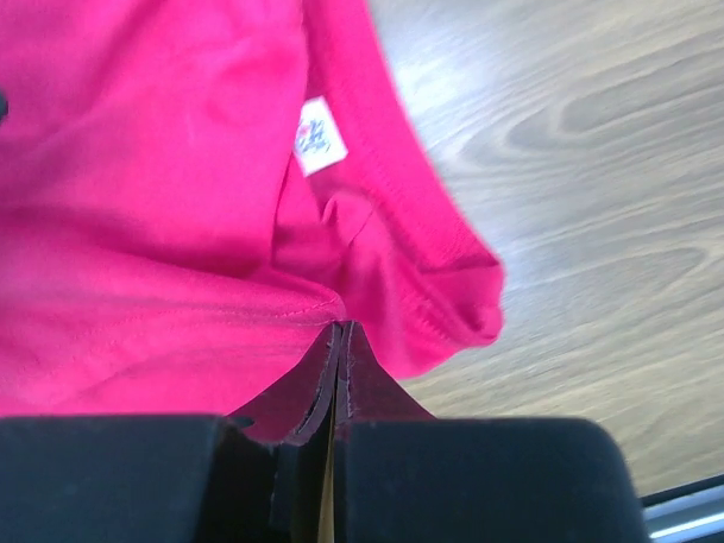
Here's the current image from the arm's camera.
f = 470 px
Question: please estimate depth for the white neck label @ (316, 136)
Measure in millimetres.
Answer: approximately 190 mm

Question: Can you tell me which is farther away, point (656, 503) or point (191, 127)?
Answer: point (656, 503)

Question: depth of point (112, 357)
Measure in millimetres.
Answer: approximately 196 mm

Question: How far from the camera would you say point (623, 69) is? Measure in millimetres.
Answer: approximately 193 mm

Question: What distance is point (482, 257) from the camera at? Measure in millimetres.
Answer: approximately 204 mm

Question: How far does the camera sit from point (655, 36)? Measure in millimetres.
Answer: approximately 191 mm

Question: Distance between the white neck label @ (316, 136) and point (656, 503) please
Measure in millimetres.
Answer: approximately 242 mm

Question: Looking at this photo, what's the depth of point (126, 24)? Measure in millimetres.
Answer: approximately 175 mm

